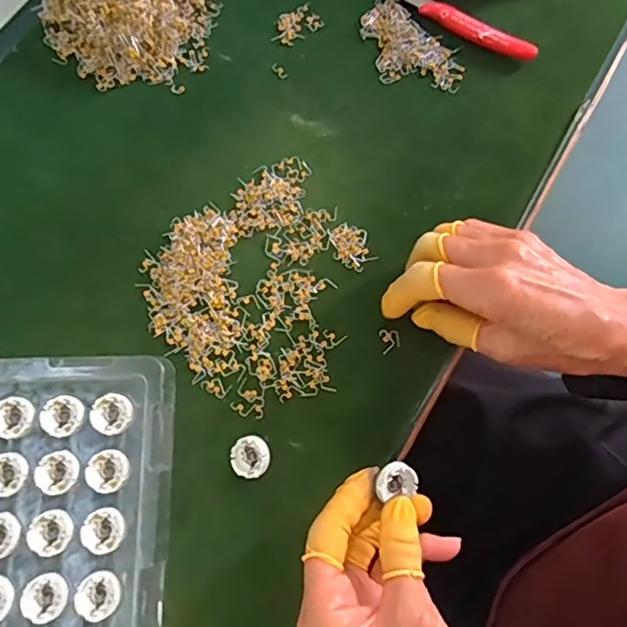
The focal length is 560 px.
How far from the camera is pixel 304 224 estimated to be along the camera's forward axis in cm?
37.4

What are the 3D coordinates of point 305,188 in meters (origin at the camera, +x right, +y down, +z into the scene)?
(-0.005, -0.086, 0.379)

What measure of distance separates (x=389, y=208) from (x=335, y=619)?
0.24 metres

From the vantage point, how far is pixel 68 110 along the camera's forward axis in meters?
0.39

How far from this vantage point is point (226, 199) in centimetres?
37.6

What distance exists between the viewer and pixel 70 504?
325mm

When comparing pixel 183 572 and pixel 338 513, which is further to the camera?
pixel 183 572

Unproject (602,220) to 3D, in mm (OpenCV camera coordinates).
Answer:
(656, -210, 1232)

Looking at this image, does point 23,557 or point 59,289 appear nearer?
point 23,557

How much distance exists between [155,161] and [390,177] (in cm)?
16.3

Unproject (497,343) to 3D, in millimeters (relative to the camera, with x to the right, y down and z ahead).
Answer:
(102, 16, 307)

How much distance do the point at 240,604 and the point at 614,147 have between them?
4.223ft

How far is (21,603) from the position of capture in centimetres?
31.2

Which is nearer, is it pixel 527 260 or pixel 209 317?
pixel 527 260

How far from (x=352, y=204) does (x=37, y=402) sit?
229 millimetres

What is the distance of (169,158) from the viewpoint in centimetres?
38.8

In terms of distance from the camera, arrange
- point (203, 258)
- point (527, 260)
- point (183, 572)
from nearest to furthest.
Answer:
point (527, 260), point (183, 572), point (203, 258)

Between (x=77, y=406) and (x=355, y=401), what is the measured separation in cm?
16.4

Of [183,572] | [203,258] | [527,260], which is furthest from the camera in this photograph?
[203,258]

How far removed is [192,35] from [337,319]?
0.773ft

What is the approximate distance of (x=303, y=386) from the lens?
0.35 metres

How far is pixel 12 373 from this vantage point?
336mm

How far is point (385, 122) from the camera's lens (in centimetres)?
39.2
